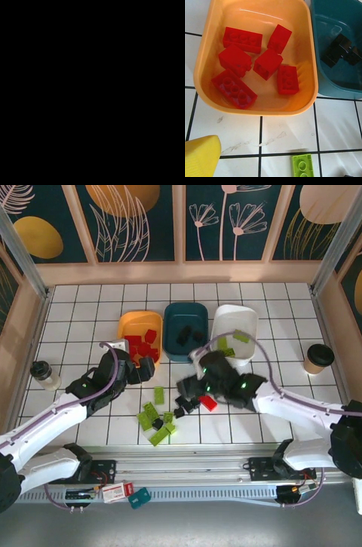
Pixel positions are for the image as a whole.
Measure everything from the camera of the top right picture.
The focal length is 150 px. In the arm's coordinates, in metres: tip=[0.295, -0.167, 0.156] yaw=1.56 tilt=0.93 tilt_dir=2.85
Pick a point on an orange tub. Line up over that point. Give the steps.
Orange tub: pixel (255, 107)
Going straight down, the gripper lands at: (257, 148)
Offset right in the picture ≈ -0.010 m
Offset up in the picture ≈ 0.064 m
Picture right, in the arm's axes = (cos(yaw), sin(yaw)) = (cos(1.56), sin(1.56)) = (0.011, 1.000)
Picture up, in the arm's axes = (-sin(yaw), cos(yaw)) = (-1.000, 0.011)
Move = offset right × picture right + offset up × picture up = -0.010 × (0.011, 1.000) + 0.064 × (-1.000, 0.011) = (-0.064, -0.009) m
Target = tip + move = (0.295, -0.167) + (-0.064, -0.009) = (0.231, -0.176) m
Distance to move = √((-0.064)² + (-0.009)²) = 0.065 m
Lined up before moving (within 0.02 m)? 0.065 ≥ 0.02, so no
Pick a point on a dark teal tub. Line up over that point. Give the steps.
Dark teal tub: pixel (349, 90)
Going straight down, the gripper lands at: (257, 148)
Offset right in the picture ≈ 0.127 m
Offset up in the picture ≈ 0.086 m
Picture right, in the arm's axes = (cos(yaw), sin(yaw)) = (cos(1.56), sin(1.56)) = (0.011, 1.000)
Picture up, in the arm's axes = (-sin(yaw), cos(yaw)) = (-1.000, 0.011)
Move = offset right × picture right + offset up × picture up = 0.127 × (0.011, 1.000) + 0.086 × (-1.000, 0.011) = (-0.085, 0.128) m
Target = tip + move = (0.295, -0.167) + (-0.085, 0.128) = (0.210, -0.039) m
Distance to move = √((-0.085)² + 0.128²) = 0.154 m
Lined up before moving (within 0.02 m)? 0.154 ≥ 0.02, so no
